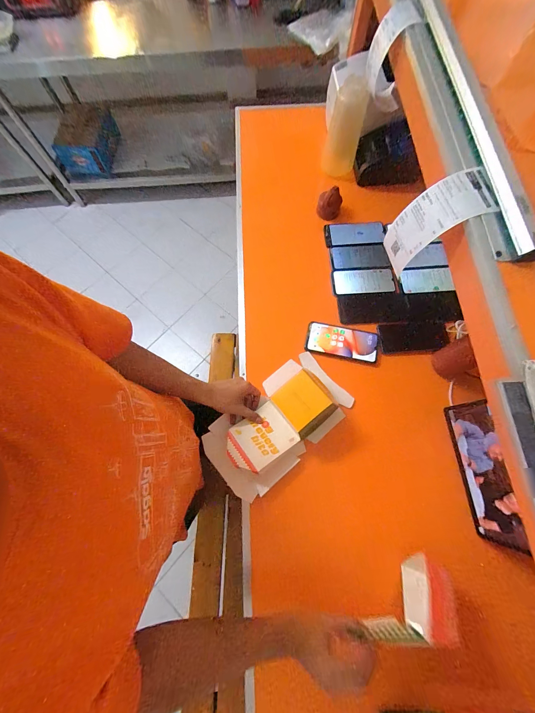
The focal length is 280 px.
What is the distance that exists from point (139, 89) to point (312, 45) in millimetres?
997

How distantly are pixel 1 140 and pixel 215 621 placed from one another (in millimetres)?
2151

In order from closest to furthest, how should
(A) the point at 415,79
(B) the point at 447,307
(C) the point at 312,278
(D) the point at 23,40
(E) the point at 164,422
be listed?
(E) the point at 164,422
(A) the point at 415,79
(B) the point at 447,307
(C) the point at 312,278
(D) the point at 23,40

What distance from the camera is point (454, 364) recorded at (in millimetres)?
611

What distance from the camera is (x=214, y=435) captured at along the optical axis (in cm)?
60.2

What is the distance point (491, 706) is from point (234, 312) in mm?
1547

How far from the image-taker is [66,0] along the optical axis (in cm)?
113.3

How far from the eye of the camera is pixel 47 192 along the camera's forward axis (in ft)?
5.276

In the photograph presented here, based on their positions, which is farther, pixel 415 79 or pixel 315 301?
pixel 315 301

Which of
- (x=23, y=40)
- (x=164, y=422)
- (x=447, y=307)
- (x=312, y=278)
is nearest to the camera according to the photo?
(x=164, y=422)

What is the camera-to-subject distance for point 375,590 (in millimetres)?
497

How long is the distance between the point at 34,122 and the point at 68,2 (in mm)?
926

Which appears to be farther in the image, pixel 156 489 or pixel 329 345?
pixel 329 345

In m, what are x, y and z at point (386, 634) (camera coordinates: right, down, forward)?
(0.175, 0.409, 0.410)

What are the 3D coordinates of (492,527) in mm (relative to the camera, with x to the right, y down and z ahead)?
(406, 308, 503)

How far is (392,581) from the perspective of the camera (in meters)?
0.502

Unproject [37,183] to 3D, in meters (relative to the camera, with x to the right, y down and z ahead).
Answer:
(-1.289, -0.970, 1.563)

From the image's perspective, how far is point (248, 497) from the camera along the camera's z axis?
55.5 centimetres

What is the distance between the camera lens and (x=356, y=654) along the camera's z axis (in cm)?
39.6

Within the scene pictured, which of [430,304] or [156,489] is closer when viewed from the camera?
[156,489]

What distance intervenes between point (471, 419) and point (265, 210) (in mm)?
1157

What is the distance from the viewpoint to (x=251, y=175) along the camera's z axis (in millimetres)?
1276

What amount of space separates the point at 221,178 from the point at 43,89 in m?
1.032
